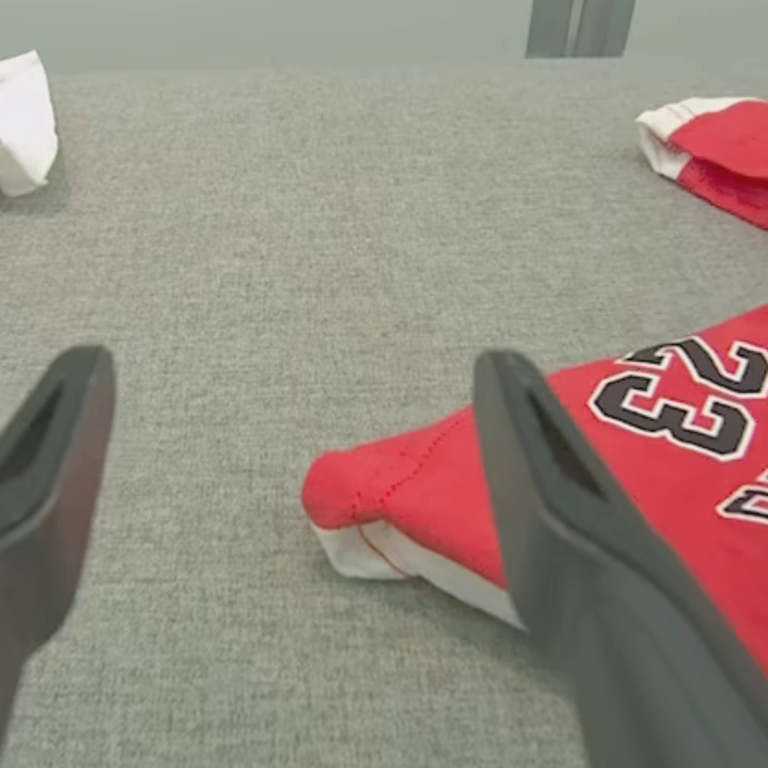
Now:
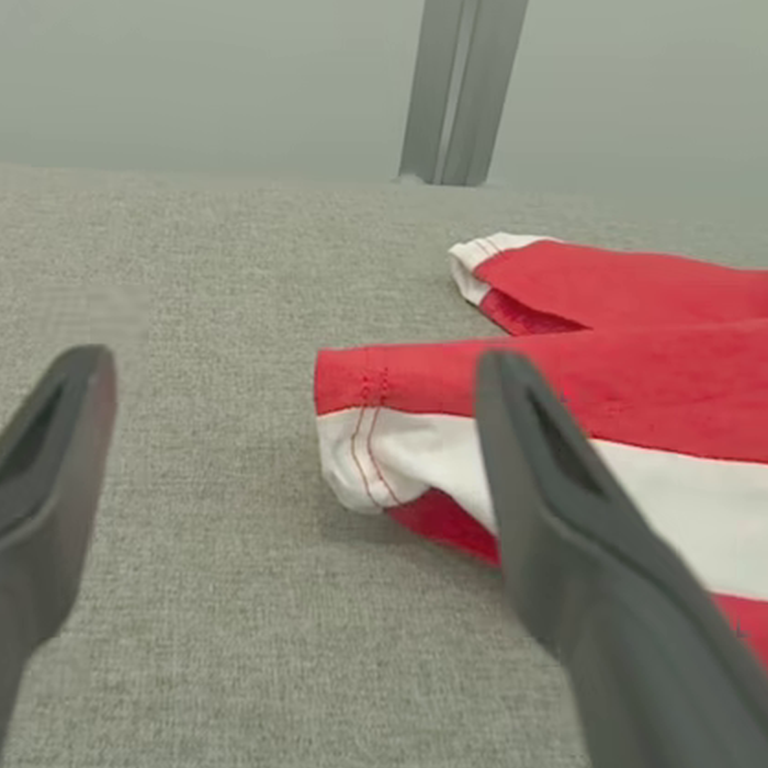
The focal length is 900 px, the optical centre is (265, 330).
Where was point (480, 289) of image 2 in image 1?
[677, 160]
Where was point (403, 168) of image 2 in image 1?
[530, 46]
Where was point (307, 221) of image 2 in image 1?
[464, 102]
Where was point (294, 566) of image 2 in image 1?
hidden
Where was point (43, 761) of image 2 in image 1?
[278, 696]
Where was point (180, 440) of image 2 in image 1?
[370, 343]
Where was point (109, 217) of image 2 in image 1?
[248, 113]
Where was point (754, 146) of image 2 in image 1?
out of view
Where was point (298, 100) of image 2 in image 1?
out of view
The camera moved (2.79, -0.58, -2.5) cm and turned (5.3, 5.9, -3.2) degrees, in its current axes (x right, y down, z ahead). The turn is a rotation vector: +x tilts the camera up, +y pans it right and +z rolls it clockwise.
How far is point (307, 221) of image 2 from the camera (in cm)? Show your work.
In image 1: (464, 102)
Lens distortion: small
With the camera's turn undone = (464, 102) rotated by (-5.3, -5.9, 3.2) degrees = (376, 200)
Shift in x = 376 − 307 = 69 px
Pixels from centre = 376 − 265 = 111 px
Depth = (focal length × move right − pixels from centre × move ahead) / shift = (900 × 2.79 − 111 × (-2.5)) / 69 = (2511 − (-277.5)) / 69 = 2788.5 / 69 = 40.4 cm
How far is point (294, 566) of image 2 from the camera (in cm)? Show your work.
In image 1: hidden, so can't triangulate
Depth by eye ≈ 23.3 cm
